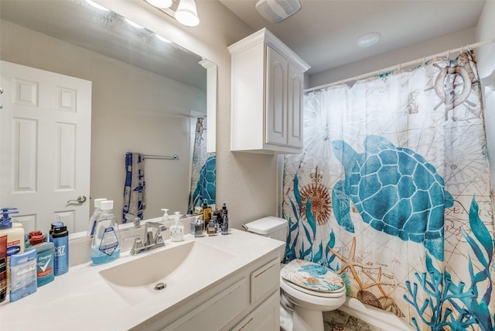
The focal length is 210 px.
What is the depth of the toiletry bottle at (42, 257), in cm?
67.3
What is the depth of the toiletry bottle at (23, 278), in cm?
59.0
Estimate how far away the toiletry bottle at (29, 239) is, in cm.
71.1
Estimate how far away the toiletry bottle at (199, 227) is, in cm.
117.2
